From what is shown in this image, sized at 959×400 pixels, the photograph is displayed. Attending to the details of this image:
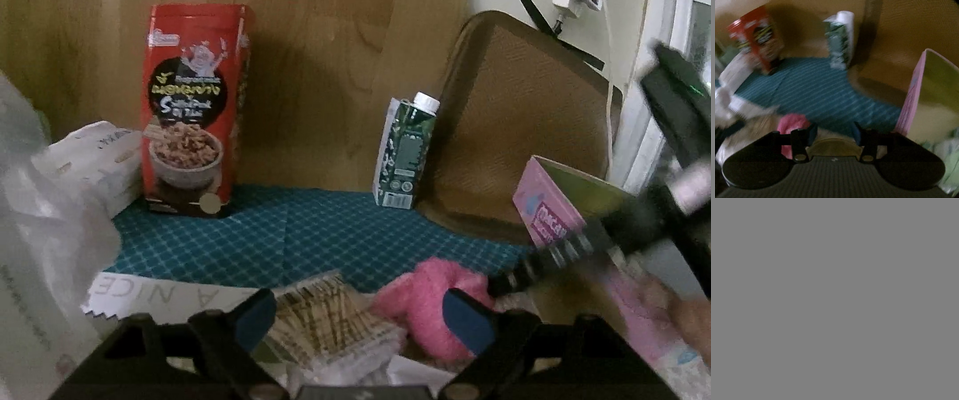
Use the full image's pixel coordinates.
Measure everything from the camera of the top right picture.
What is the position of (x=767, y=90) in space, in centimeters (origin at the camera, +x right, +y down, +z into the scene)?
(-17.2, -2.1, 25.2)

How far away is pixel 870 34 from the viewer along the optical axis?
223 millimetres

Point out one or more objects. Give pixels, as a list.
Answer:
- tan lid [835,146]

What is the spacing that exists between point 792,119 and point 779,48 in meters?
0.252

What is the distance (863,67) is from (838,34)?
0.092 meters

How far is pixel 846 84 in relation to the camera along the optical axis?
0.742 ft

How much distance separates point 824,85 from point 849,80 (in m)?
0.053

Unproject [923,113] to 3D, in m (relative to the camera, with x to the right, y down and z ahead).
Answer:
(0.164, 0.027, 0.163)

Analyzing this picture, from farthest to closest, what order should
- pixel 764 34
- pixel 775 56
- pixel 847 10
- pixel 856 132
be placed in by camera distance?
pixel 775 56 > pixel 764 34 > pixel 847 10 > pixel 856 132

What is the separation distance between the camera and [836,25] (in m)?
0.189

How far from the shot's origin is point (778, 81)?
0.264 m

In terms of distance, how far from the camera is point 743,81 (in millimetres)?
288

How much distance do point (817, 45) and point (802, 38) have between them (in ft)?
0.162

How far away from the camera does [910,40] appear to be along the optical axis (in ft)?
0.625

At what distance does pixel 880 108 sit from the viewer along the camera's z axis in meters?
0.183

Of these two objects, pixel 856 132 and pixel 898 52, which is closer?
pixel 856 132

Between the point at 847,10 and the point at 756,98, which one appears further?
the point at 756,98

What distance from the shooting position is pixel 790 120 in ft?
0.586
